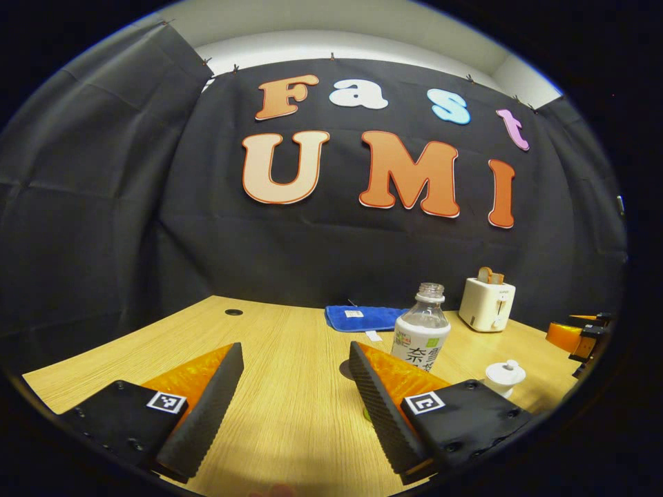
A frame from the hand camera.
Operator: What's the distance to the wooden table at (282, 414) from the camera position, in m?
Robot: 0.212
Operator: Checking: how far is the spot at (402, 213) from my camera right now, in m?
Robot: 0.777
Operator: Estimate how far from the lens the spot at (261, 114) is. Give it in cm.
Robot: 79.9
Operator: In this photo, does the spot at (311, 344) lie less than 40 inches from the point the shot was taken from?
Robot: yes
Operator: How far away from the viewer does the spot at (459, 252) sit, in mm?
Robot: 792
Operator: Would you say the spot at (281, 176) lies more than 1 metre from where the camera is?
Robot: no
